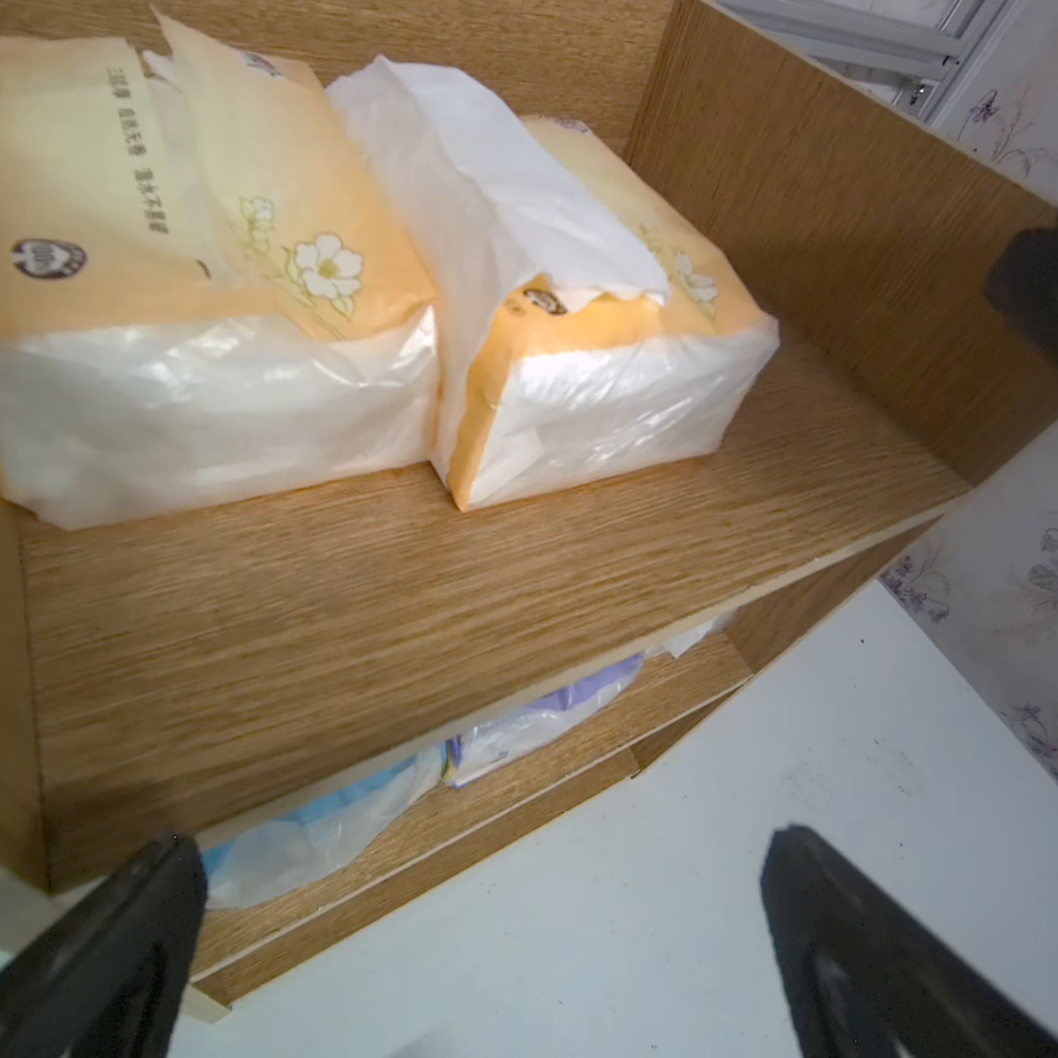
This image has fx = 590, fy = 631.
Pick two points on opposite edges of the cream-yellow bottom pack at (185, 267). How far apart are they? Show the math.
True span: about 9.6 cm
Opposite edges: (181, 509), (188, 99)
Span in the image = sqrt((188 - 181)^2 + (509 - 99)^2) = 410 px
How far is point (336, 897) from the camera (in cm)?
23.4
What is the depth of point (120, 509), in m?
0.131
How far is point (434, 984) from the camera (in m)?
0.364
